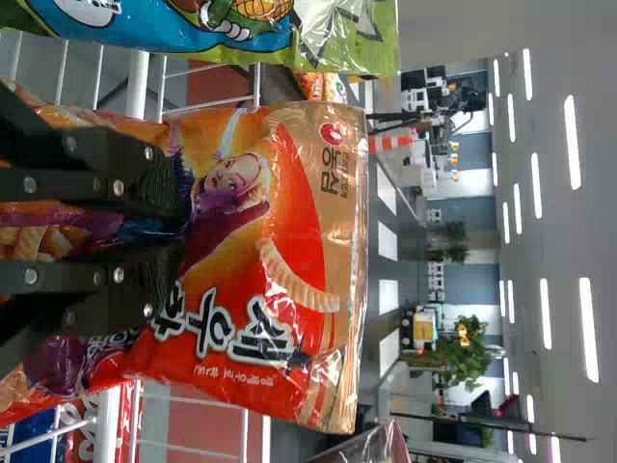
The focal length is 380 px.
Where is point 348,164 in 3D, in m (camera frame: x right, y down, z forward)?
(0.014, -0.026, 0.154)

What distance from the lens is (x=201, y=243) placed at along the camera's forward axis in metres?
0.144

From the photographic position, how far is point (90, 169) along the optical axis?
110 mm

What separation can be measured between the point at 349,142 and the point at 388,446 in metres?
0.150

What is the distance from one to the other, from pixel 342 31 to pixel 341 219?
0.359ft

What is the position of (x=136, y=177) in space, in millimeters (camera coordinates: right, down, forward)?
(-59, -17, 126)

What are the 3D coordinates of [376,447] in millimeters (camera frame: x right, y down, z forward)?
(32, 109, 188)

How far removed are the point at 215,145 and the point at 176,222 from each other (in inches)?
1.34

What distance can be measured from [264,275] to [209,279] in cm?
2.3

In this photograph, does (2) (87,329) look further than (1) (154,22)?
No

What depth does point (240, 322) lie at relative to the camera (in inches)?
5.01

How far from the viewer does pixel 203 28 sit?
0.182 meters

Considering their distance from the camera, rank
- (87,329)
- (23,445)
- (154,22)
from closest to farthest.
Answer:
(87,329) < (154,22) < (23,445)

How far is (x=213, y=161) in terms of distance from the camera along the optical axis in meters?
0.150

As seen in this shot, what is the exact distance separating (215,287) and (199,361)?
2.6cm

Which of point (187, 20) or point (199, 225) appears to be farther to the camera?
point (187, 20)

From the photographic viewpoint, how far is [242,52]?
19.4cm

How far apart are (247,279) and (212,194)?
0.036 meters

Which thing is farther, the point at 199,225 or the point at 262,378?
the point at 199,225

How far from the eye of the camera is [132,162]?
0.124m

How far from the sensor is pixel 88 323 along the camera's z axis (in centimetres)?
11.1

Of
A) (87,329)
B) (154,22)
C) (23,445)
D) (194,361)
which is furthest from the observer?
(23,445)

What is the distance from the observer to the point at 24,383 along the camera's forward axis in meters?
0.133
